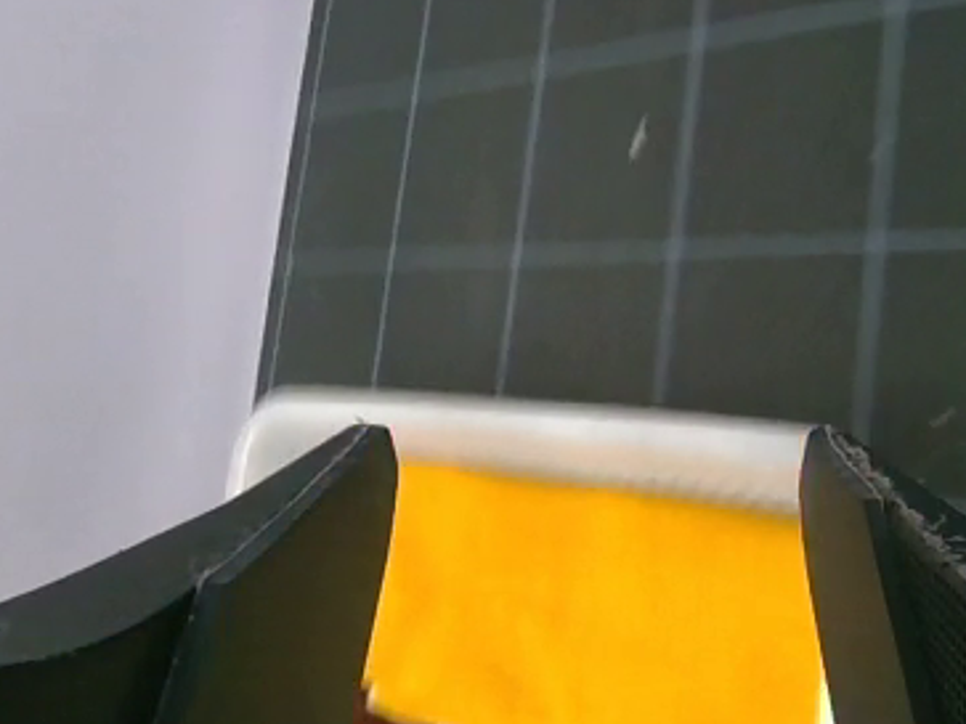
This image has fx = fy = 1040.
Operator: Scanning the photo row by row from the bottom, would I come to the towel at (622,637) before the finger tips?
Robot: yes
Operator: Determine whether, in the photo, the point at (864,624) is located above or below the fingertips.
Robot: below
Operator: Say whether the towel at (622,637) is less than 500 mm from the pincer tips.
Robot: yes
